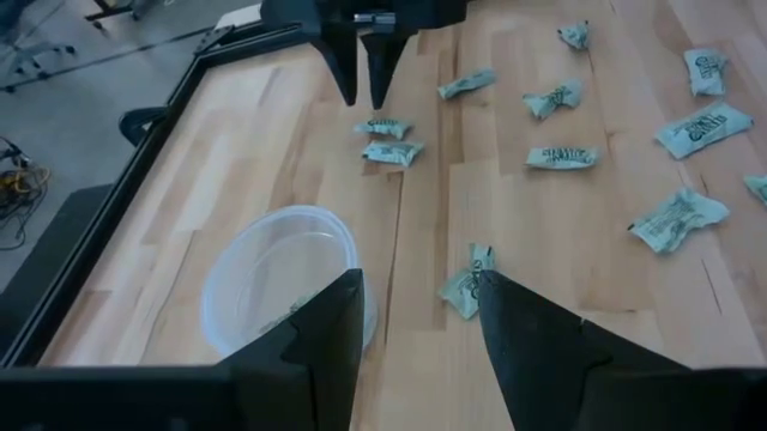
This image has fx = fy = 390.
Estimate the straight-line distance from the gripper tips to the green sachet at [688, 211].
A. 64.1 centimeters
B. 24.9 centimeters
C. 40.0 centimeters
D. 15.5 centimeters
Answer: B. 24.9 centimeters
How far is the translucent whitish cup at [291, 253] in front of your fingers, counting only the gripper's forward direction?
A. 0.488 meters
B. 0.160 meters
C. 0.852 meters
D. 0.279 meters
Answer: B. 0.160 meters
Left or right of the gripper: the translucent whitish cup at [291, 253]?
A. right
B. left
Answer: B. left
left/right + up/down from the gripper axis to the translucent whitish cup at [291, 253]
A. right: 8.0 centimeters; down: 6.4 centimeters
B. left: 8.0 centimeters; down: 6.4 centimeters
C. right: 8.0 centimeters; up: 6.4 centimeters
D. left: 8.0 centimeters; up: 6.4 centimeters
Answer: B. left: 8.0 centimeters; down: 6.4 centimeters
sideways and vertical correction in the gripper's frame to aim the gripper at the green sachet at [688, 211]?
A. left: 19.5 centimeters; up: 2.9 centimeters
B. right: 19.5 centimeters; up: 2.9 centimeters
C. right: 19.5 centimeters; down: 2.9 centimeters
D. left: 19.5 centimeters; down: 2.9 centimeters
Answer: C. right: 19.5 centimeters; down: 2.9 centimeters
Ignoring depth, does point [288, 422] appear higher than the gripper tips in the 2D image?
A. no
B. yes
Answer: A. no
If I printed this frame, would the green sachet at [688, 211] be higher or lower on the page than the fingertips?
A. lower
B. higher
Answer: B. higher
